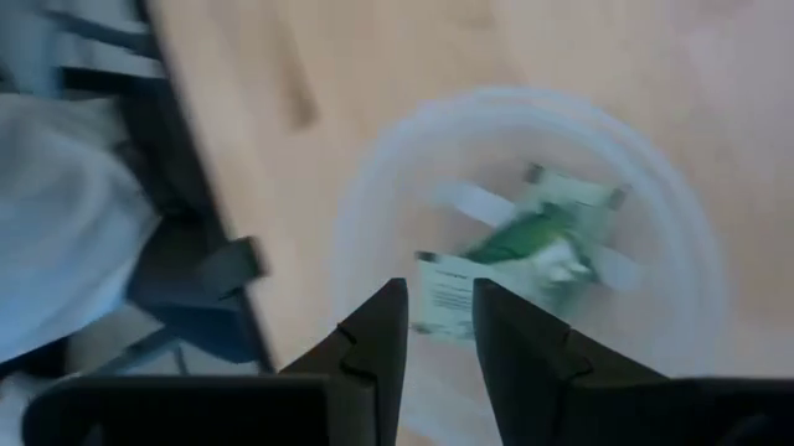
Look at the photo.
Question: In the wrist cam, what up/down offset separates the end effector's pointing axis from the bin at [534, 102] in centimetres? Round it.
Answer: 5 centimetres up

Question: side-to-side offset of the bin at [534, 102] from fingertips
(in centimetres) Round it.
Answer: 4 centimetres right

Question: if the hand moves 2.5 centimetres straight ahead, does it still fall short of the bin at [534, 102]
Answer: yep

